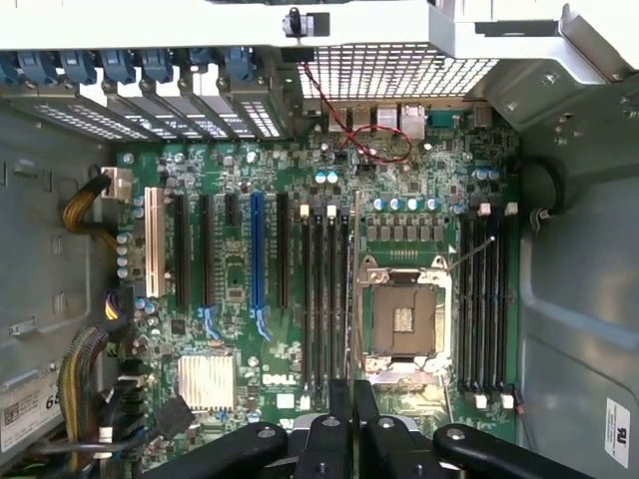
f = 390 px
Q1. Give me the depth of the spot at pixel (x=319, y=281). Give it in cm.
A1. 31.4 cm.

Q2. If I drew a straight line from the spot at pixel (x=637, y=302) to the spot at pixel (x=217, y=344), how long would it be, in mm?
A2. 275 mm.

